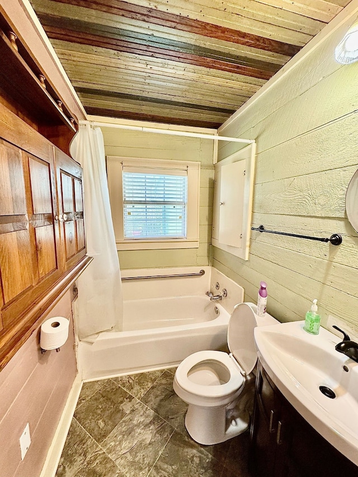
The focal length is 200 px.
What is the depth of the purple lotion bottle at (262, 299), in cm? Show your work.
Edge pixels: (264, 282), (260, 316)
Actual size ≈ 23.8 cm
Apparent size = √((264 - 260)² + (316 - 282)²) = 34 px
Depth = focal length · actual size / apparent size = 200 · 23.8 / 34 = 140.0 cm
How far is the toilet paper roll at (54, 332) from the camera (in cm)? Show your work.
Edge pixels: (57, 316), (57, 351)
Actual size ≈ 18.2 cm
Apparent size = 351 - 316 = 35 px
Depth = focal length · actual size / apparent size = 200 · 18.2 / 35 = 104.0 cm
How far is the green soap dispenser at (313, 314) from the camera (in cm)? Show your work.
Edge pixels: (316, 299), (310, 334)
Actual size ≈ 18.9 cm
Apparent size = √((316 - 310)² + (334 - 299)²) = 36 px
Depth = focal length · actual size / apparent size = 200 · 18.9 / 36 = 105.0 cm
